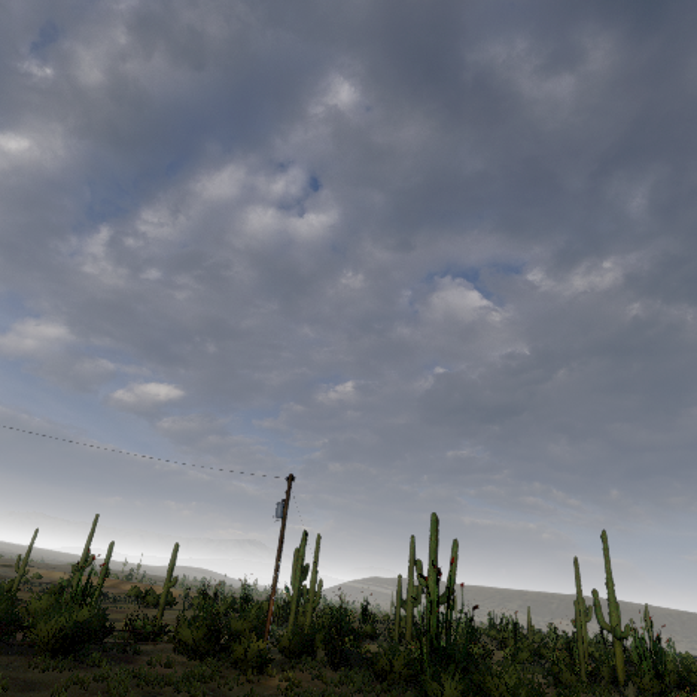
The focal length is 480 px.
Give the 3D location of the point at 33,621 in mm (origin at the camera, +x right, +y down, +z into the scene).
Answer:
(-11973, 10531, 17538)

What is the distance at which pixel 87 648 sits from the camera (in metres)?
17.2

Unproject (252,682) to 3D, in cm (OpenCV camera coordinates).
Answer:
(-360, 1253, 1740)

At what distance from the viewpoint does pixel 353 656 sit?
24272mm

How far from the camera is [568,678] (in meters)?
29.4

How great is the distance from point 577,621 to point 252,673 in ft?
77.3

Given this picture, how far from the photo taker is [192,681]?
15711mm

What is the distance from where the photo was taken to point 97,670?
1563 cm

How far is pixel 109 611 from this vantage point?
45258 millimetres

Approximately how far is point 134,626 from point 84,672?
27.9ft

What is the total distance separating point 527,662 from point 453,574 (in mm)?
24294

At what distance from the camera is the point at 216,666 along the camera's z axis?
17.9 metres

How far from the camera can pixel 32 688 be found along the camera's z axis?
1260 centimetres

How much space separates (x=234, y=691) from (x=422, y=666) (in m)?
8.03

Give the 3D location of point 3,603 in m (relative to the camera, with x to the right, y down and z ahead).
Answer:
(-12.74, 9.58, 17.02)

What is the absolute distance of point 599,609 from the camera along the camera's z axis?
3357 centimetres

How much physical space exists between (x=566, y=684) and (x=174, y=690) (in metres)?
25.6

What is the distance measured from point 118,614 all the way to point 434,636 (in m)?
37.3
